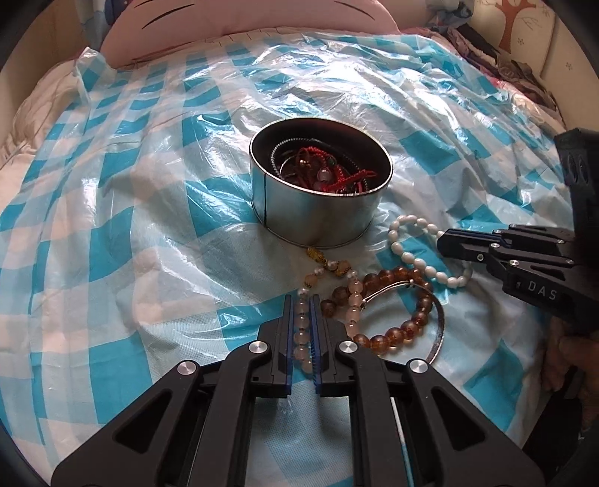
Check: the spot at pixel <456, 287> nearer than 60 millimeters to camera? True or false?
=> false
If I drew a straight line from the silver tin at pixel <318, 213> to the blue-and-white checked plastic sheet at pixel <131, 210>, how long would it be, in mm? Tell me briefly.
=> Roughly 155 millimeters.
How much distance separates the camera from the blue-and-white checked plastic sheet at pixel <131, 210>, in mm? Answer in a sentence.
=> It's 157 millimeters away.
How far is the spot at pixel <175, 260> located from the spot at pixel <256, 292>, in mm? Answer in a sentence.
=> It comes to 58 millimeters.
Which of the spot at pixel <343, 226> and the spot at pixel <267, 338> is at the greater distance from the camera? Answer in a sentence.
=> The spot at pixel <343, 226> is farther.
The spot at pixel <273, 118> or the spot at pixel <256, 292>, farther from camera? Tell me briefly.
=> The spot at pixel <273, 118>, by depth.
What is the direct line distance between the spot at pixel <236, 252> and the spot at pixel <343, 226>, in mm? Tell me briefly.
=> About 70 millimeters apart.
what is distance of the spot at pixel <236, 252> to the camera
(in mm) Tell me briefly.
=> 144 millimeters.
